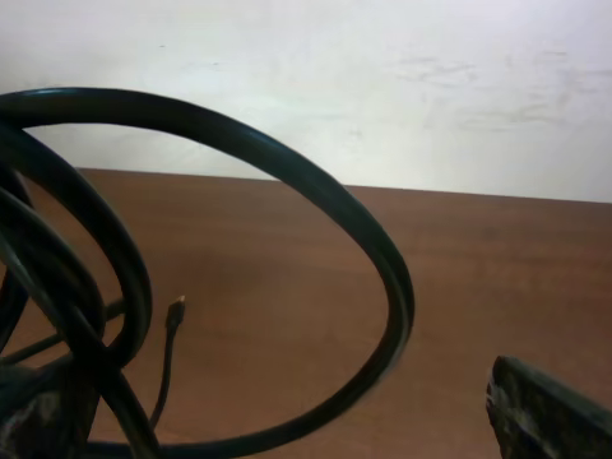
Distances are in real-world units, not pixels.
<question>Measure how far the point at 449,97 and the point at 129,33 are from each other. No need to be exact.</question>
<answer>16 inches or so.</answer>
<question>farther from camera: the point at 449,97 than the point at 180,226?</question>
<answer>no</answer>
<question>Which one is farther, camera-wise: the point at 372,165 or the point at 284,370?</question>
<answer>The point at 372,165 is the more distant one.</answer>
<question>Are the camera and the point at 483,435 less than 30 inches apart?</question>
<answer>yes</answer>
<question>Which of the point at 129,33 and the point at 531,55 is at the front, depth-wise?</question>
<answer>That would be the point at 531,55.</answer>
